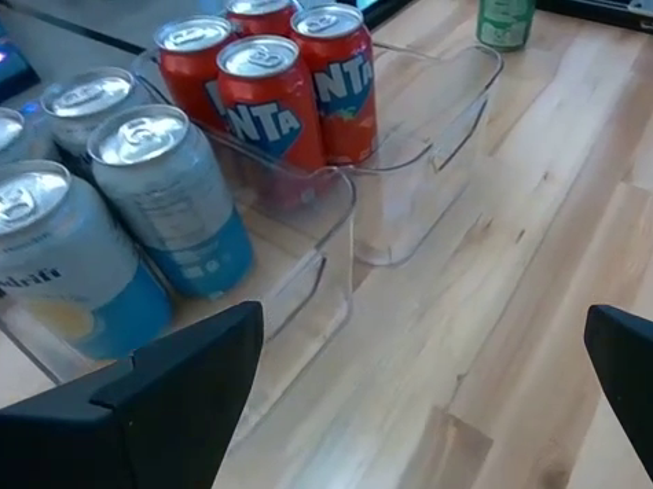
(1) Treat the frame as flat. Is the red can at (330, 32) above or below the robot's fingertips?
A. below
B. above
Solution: B
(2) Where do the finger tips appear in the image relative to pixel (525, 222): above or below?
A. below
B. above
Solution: A
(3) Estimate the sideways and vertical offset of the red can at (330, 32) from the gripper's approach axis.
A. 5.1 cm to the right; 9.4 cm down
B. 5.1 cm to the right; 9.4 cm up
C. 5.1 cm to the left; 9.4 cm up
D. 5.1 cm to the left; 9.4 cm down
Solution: C
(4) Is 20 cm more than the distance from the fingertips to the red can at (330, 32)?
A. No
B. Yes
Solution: A
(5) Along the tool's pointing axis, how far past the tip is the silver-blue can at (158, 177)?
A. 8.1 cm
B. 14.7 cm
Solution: B
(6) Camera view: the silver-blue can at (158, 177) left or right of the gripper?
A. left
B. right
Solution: A
